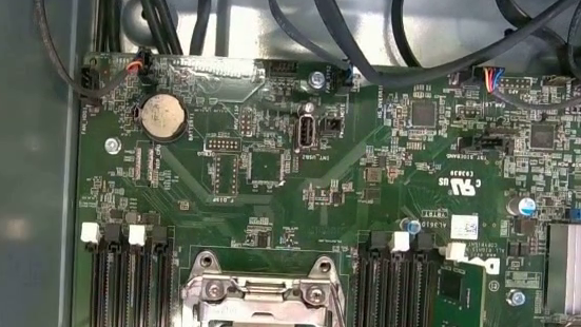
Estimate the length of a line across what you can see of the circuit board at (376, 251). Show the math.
Physical size ~ 22.4 cm
Edges: (75, 246), (548, 254)
Apparent size = sqrt((548 - 75)**2 + (254 - 246)**2) = 473 px
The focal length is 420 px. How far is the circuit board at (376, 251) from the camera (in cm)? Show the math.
Distance from the camera = focal length * physical size / apparent size = 420 * 22.4 / 473 = 19.9 cm
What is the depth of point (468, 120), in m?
0.20
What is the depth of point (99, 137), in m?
0.20
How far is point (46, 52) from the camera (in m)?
0.17
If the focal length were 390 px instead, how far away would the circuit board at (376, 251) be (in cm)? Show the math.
Distance from the camera = focal length * physical size / apparent size = 390 * 22.4 / 473 = 18.5 cm
